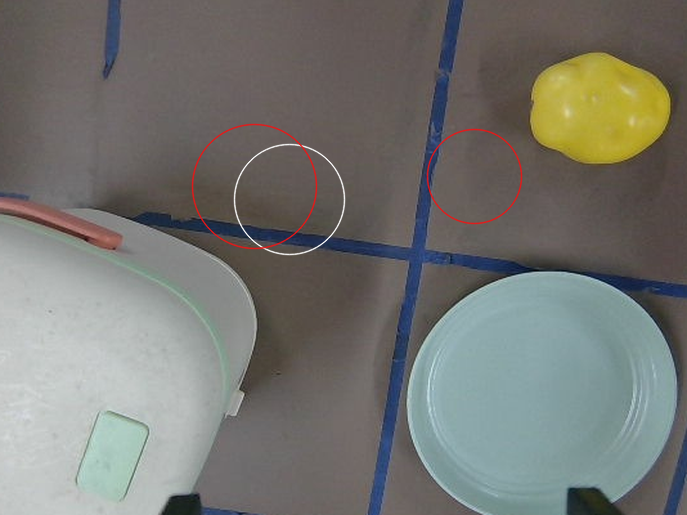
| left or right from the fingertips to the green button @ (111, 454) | Left. |
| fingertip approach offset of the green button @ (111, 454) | 5in. |
